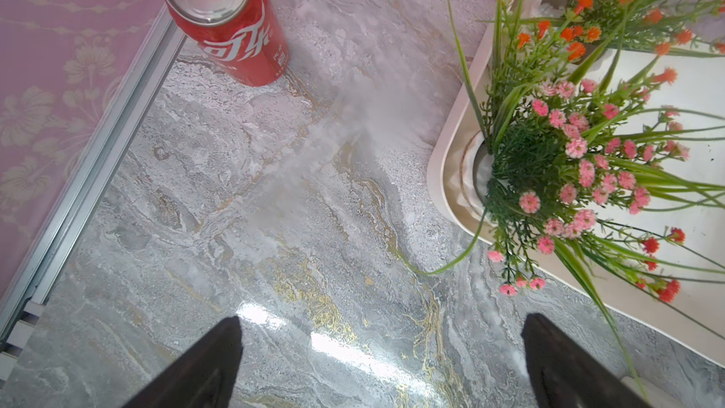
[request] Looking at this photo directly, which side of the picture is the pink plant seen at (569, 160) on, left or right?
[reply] right
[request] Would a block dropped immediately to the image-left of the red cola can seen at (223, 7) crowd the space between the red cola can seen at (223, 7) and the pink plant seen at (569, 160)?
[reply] no
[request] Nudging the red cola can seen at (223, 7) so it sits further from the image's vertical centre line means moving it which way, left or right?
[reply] left
